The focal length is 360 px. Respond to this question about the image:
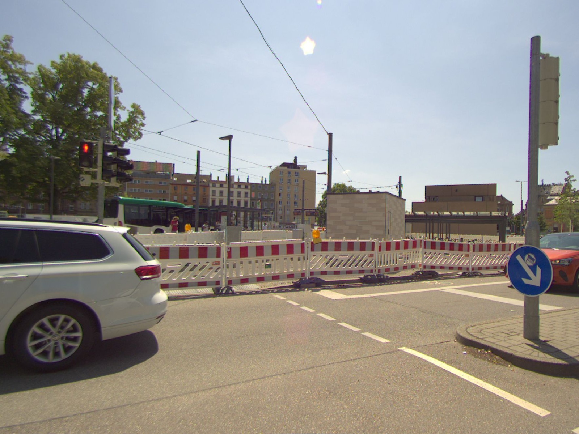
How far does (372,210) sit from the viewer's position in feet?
48.7

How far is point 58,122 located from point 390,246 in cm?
4531

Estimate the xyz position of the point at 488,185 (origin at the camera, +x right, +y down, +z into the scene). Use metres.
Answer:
(26.35, -4.00, 45.52)

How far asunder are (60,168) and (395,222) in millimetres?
37491

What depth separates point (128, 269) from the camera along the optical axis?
397 centimetres

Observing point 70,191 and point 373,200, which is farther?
point 70,191

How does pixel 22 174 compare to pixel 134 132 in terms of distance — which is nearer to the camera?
pixel 22 174

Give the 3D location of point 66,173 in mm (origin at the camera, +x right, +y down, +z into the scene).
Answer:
(-23893, -4556, 40089)

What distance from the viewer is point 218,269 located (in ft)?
39.5

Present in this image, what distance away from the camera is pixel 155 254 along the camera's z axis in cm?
419

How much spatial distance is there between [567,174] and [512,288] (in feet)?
92.9

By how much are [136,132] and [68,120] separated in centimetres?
801

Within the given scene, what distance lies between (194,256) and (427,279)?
21.4 ft

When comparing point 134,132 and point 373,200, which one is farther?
point 134,132

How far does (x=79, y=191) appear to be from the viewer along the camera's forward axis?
4668 cm

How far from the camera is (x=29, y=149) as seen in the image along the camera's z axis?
124ft

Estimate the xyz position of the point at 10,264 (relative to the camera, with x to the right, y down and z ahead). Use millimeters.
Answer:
(-2639, 437, 3563)

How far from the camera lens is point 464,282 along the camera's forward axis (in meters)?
9.34

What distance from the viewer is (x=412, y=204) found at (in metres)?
41.7

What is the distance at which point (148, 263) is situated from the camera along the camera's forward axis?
410 cm

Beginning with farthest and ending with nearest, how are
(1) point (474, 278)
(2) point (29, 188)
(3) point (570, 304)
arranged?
(2) point (29, 188) → (1) point (474, 278) → (3) point (570, 304)

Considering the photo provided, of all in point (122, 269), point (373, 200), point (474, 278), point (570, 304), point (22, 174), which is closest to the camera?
point (122, 269)

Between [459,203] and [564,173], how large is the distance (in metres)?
13.6
